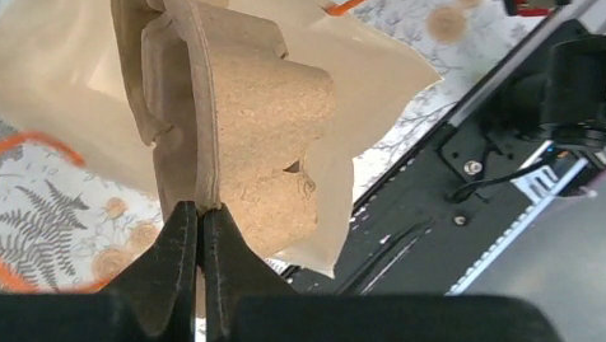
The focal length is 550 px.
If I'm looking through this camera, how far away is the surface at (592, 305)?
23.9 in
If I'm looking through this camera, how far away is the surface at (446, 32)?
22.6 in
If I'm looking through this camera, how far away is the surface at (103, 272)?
19.8 in
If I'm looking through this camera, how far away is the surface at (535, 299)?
23.4 in
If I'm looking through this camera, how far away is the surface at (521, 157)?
22.8 in
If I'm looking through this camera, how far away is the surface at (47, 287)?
19.3 in
